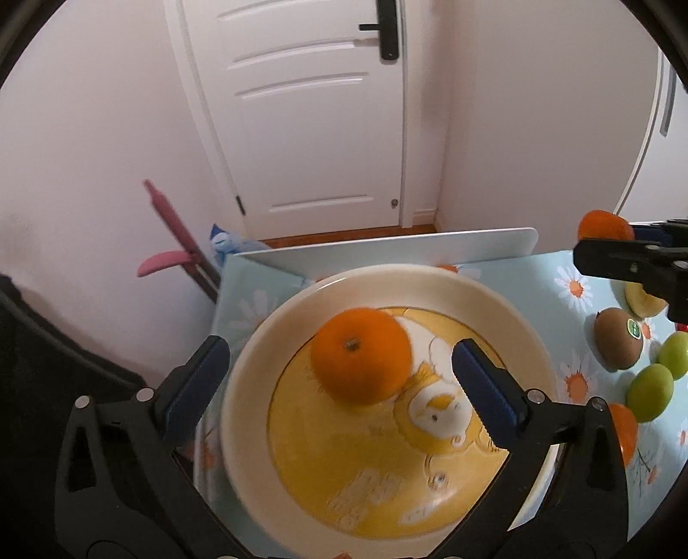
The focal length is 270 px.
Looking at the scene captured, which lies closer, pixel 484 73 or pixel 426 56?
pixel 484 73

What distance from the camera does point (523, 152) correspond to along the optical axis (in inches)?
20.18

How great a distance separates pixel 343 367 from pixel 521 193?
0.68 metres

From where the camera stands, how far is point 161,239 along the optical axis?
659 mm

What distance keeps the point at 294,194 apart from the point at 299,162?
6.42 inches

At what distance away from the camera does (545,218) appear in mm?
477

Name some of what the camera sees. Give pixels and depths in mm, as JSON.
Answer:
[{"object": "green stem nub", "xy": [351, 344], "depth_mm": 131}]

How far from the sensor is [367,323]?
0.452 feet

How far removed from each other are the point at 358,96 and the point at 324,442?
1.01m

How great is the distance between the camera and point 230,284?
168 mm

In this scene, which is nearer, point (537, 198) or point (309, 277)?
point (309, 277)

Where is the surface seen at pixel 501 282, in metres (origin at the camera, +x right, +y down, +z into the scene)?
(0.138, 0.017, 0.199)

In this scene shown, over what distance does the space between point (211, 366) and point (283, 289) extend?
4.47 inches

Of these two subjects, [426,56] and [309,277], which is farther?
[426,56]

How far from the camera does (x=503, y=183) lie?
64.4cm

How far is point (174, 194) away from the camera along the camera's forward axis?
735mm

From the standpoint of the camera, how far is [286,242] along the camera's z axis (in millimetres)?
1331

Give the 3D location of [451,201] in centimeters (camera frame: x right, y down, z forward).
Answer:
(47.8, -26.8, 106.3)
